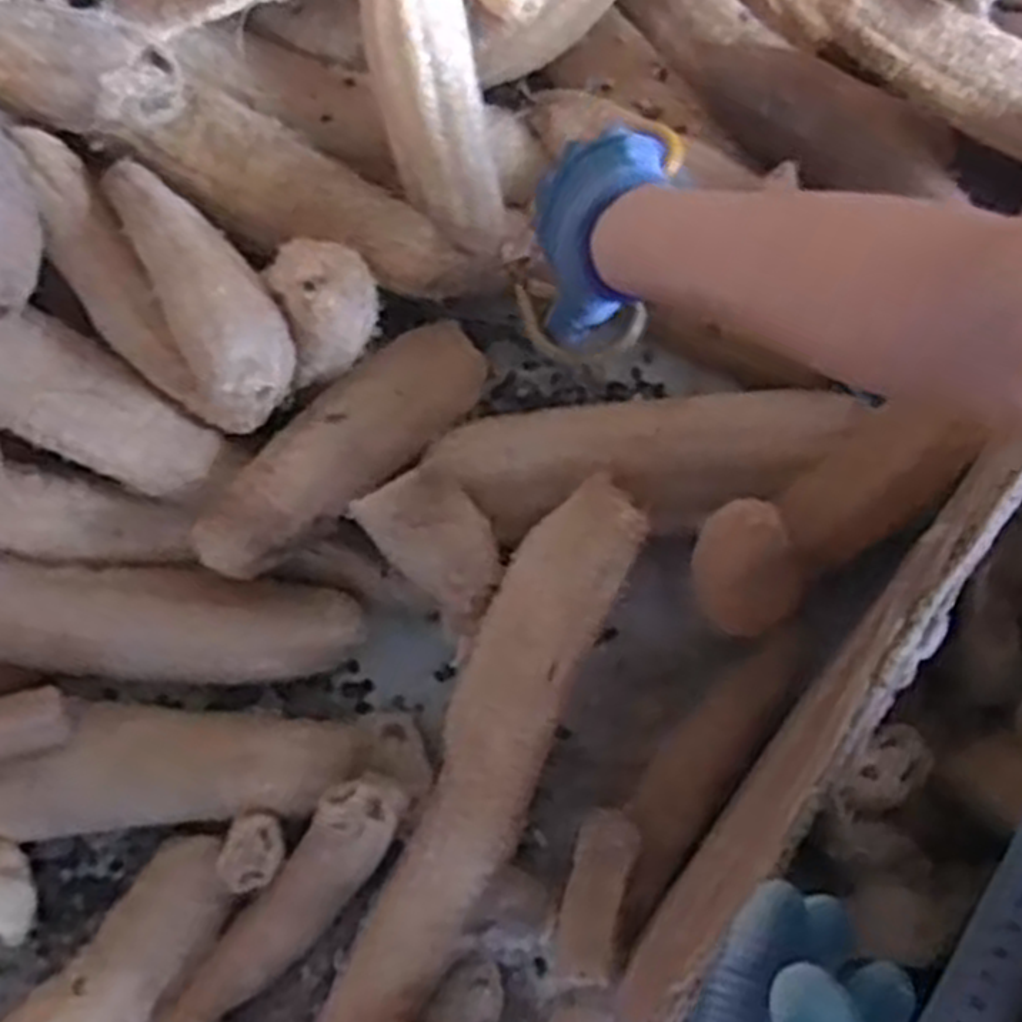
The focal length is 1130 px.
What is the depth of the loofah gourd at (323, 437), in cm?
72.1
